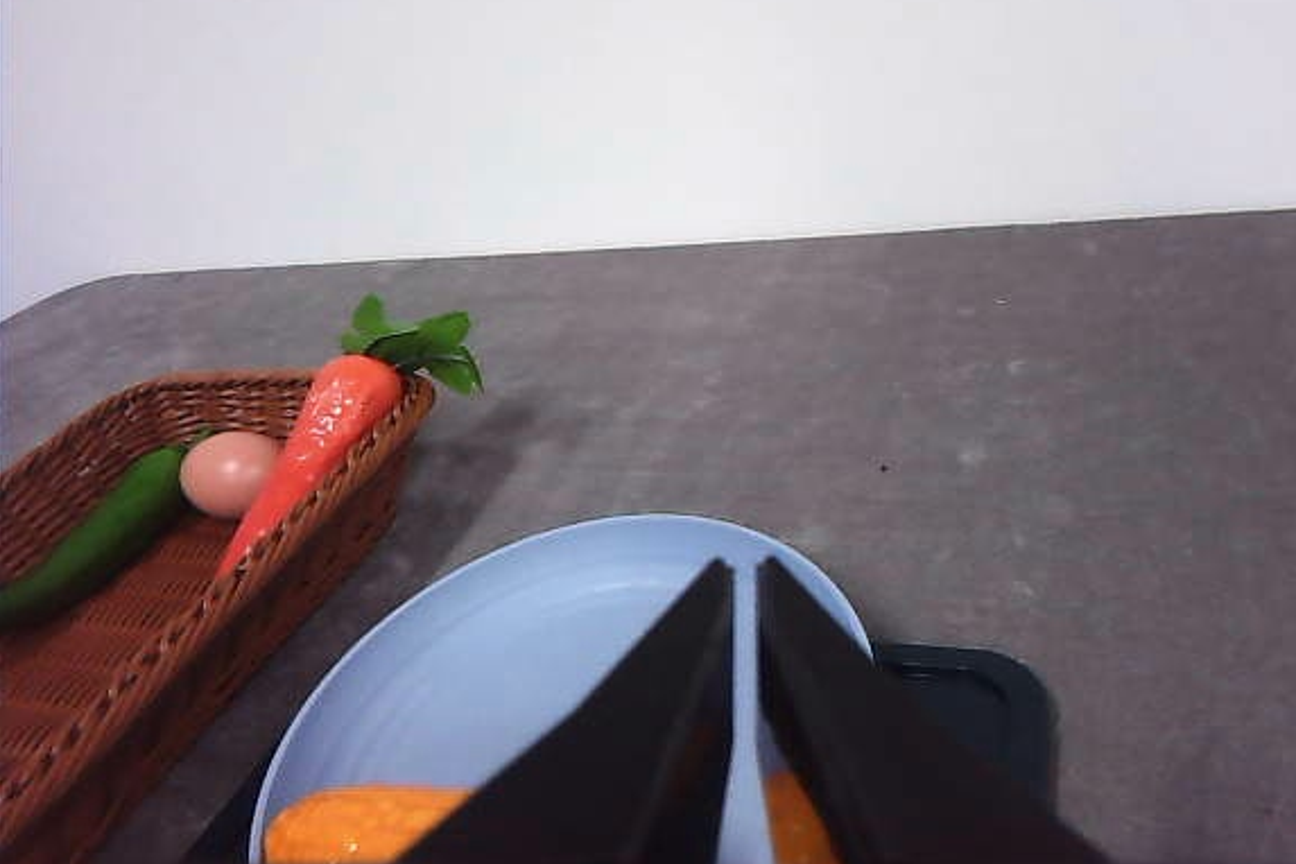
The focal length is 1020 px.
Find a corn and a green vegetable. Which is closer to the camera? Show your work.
Corn: pixel (338, 831), depth: about 29.0 cm
Green vegetable: pixel (89, 534), depth: about 47.0 cm
Compare the depths: 29.0 < 47.0
Answer: corn
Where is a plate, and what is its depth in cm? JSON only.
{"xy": [516, 641], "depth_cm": 39.7}
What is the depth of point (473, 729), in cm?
36.5
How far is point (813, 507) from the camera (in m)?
0.46
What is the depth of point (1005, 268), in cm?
64.3
